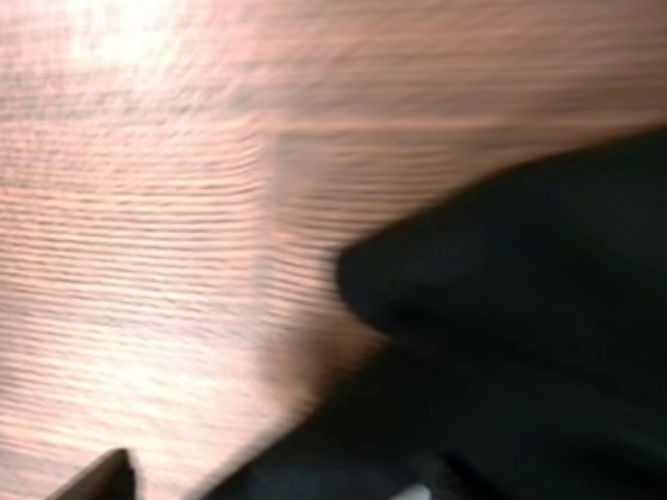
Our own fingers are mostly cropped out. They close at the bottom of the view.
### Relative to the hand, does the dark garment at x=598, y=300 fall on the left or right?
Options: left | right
right

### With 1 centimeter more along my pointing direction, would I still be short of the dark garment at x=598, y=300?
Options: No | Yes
Yes

